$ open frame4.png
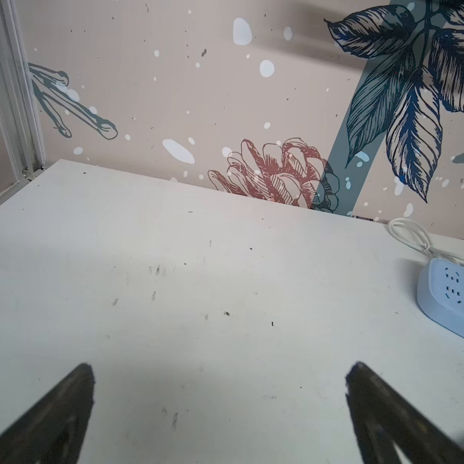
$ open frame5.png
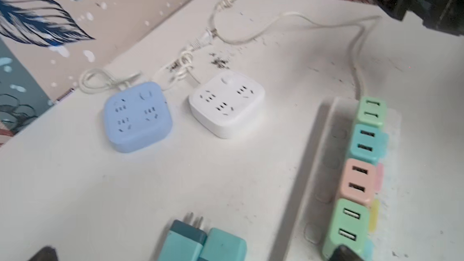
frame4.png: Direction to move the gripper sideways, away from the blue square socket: left.
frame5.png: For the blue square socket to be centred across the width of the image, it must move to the right.
